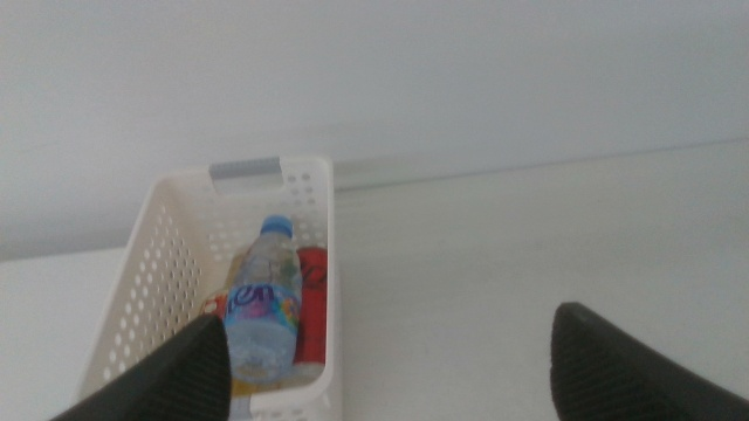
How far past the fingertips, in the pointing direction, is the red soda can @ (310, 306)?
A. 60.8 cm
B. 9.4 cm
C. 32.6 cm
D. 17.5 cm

C

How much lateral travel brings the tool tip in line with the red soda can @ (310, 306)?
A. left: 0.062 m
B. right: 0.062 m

A

